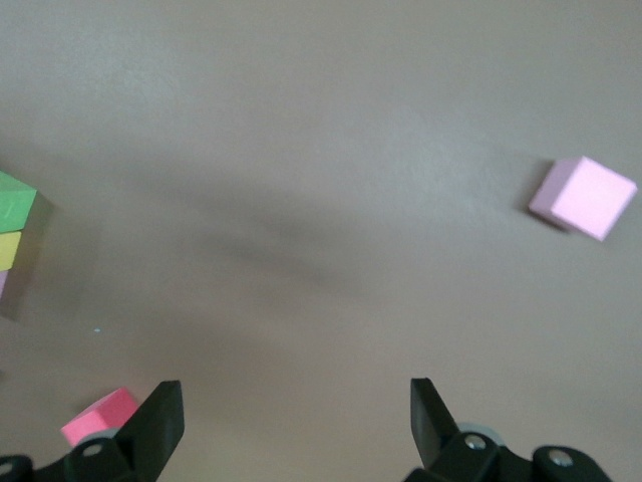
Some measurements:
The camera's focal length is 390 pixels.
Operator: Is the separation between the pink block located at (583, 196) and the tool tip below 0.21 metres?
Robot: nope
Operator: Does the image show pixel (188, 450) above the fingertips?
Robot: nope
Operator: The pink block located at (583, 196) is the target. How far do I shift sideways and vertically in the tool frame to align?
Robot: 0.275 metres to the right / 0.080 metres up
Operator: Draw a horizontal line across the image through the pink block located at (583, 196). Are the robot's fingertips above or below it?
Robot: below
